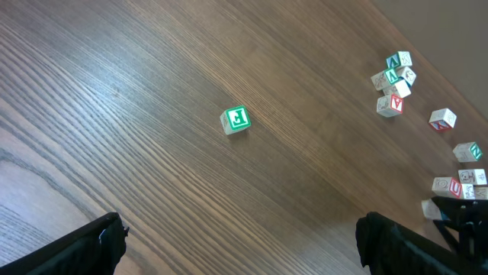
### If this photo were flipped left-to-right, would the green-printed cube at column 234, row 118 be to the left or right of the plain pale cube at column 389, row 105? Answer in JSON.
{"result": "right"}

### Scanning the image like a line of Arabic text, which would you come to first, the green-printed cube at column 234, row 118 or the plain pale cube at column 389, row 105? Answer in JSON.
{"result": "the plain pale cube"}

